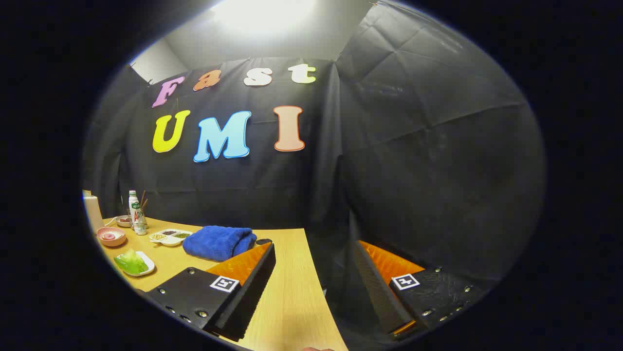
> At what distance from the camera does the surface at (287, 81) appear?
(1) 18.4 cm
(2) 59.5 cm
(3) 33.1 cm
2
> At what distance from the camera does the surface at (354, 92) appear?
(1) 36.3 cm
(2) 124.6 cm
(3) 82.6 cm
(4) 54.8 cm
4
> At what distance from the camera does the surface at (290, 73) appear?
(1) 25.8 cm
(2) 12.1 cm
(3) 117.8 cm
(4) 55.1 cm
4
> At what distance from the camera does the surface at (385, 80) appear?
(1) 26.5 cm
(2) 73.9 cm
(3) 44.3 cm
3
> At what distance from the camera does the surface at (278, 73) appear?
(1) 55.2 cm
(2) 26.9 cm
1
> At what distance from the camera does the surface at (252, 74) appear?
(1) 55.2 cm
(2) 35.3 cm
1
